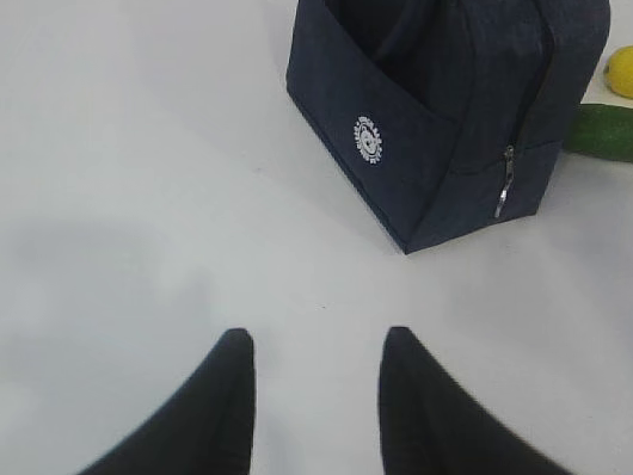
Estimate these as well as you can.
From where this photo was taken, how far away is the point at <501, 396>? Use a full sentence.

Looking through the camera, the point at <501, 396> is about 0.370 metres away.

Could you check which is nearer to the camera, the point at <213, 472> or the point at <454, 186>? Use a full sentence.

Between the point at <213, 472> and the point at <454, 186>, the lens is nearest to the point at <213, 472>.

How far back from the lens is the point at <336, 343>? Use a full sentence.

From the viewpoint of this photo, the point at <336, 343> is 0.381 metres away.

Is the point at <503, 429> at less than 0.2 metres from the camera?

Yes.

